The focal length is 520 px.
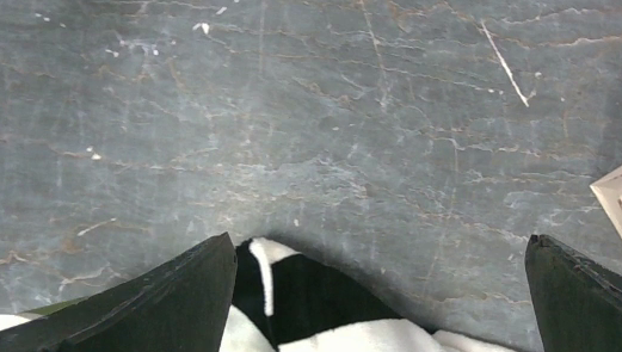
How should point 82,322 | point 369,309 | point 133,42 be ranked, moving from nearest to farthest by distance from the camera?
point 82,322 → point 369,309 → point 133,42

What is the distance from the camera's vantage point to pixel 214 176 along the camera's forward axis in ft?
1.312

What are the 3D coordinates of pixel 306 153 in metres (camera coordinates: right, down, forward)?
(-0.002, -0.017, 0.385)

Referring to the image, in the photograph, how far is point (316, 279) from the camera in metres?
0.353

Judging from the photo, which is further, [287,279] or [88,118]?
[88,118]

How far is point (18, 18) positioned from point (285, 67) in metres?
0.212

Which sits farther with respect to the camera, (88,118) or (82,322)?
(88,118)

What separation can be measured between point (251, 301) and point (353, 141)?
0.139 m

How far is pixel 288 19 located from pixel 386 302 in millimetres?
219

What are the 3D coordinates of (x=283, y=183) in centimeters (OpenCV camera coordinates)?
(-1.9, 0.5, 38.9)

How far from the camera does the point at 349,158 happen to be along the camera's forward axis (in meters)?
0.378

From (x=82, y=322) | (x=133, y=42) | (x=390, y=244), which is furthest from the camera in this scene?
(x=133, y=42)

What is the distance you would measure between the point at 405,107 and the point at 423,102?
0.014 metres

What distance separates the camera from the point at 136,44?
410 millimetres

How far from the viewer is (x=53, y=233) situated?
1.407 ft

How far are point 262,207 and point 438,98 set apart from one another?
0.152m

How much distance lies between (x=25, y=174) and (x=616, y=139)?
0.444 meters

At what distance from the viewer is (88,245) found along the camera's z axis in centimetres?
42.3

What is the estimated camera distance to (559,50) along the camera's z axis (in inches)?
13.56

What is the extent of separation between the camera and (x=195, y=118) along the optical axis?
0.402 meters

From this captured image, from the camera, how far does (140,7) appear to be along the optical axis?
40.9 cm

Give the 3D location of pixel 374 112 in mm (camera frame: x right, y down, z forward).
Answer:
(47, -46, 373)
